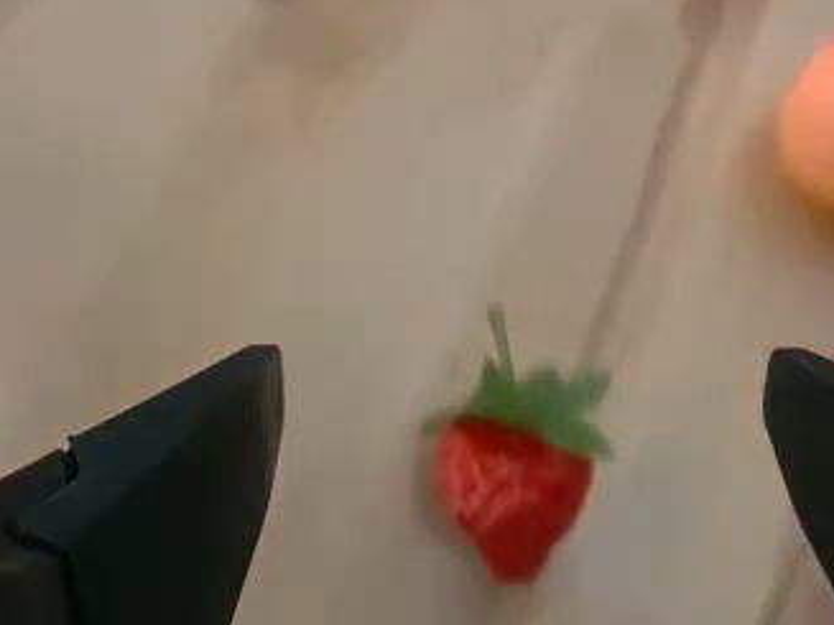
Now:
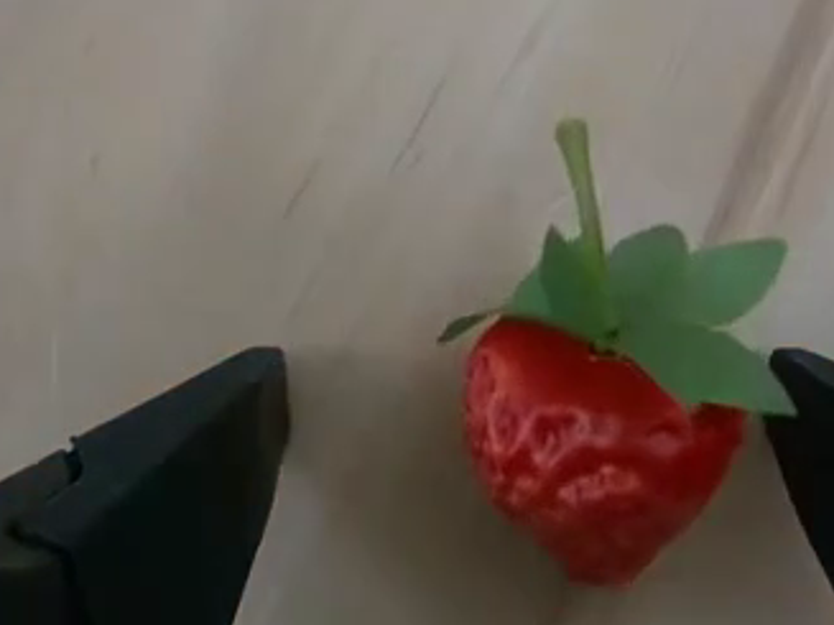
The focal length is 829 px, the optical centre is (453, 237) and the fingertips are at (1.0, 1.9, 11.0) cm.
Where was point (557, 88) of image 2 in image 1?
[485, 288]
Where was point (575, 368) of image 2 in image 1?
[499, 439]
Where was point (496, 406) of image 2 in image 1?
[456, 461]
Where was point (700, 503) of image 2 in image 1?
[573, 512]
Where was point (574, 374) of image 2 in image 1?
[498, 442]
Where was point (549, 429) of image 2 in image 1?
[486, 470]
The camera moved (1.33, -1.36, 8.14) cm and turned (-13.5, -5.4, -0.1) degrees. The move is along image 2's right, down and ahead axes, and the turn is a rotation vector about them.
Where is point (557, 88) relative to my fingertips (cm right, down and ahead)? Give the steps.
In image 1: (485, 288)
Lens distortion: small
With the camera's turn undone = (485, 288) rotated by (13.5, 5.4, 0.1) degrees = (565, 91)
Disparity in x = 565 - 557 = 8 px, too small to triangulate
Depth ~ 13.8 cm
Right of the camera = (x - centre x) * depth / focal length = (557 - 453) * 13.8 / 829 = 1.7 cm
Down from the camera = (y - centre y) * depth / focal length = (88 - 237) * 13.8 / 829 = -2.5 cm
Offset = (right, down, depth) - fingertips = (1.7, -2.5, 13.8) - (1.0, 1.9, 11.0) = (0.7, -4.4, 2.8) cm
Between the fingers? no
